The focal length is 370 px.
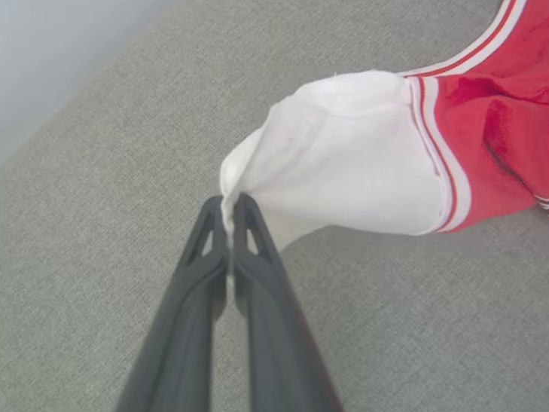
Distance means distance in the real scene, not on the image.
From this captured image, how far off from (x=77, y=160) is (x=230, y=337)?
0.198m

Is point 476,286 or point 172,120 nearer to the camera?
point 476,286

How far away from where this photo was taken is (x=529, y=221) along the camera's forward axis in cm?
23.3

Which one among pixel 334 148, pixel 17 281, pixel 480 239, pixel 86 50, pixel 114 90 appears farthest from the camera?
pixel 86 50

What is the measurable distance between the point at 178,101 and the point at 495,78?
8.82 inches

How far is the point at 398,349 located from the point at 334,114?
0.156 meters

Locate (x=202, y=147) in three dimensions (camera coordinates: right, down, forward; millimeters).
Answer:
(-56, -46, 278)

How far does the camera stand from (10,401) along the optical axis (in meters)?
0.244

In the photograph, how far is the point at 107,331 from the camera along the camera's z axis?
0.247m

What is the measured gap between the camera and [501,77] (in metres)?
0.235

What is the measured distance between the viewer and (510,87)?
0.687 ft

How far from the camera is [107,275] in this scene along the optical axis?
25.9cm

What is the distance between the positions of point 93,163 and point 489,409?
12.46 inches

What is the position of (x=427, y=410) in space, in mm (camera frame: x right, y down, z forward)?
(84, 113, 215)

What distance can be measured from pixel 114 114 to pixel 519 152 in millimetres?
297

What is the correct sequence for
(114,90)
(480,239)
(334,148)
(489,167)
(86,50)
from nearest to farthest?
1. (334,148)
2. (489,167)
3. (480,239)
4. (114,90)
5. (86,50)

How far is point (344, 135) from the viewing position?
132mm

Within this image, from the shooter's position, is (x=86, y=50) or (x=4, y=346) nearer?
(x=4, y=346)

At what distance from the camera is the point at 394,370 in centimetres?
22.1

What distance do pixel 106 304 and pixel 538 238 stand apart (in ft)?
0.918

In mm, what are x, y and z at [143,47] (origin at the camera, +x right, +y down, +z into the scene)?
(-126, -154, 335)

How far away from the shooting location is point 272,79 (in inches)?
11.30
